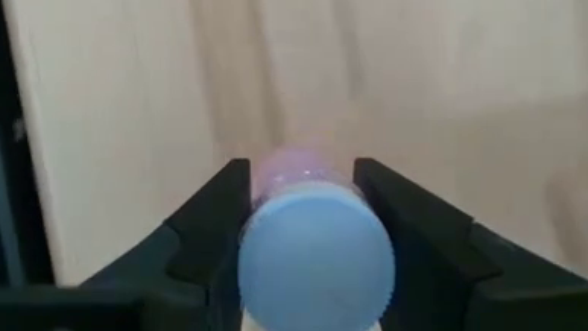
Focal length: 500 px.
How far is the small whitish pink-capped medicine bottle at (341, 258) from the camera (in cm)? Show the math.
True size ≈ 2.4 cm
Edge pixels: (244, 233), (394, 272)
Apparent size = √((394 − 244)² + (272 − 233)²) = 155 px
Distance = focal length × true size ÷ apparent size = 500 × 2.4 ÷ 155 = 7.7 cm
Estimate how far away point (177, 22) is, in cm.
17.1
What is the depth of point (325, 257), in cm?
7.6
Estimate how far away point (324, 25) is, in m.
0.16
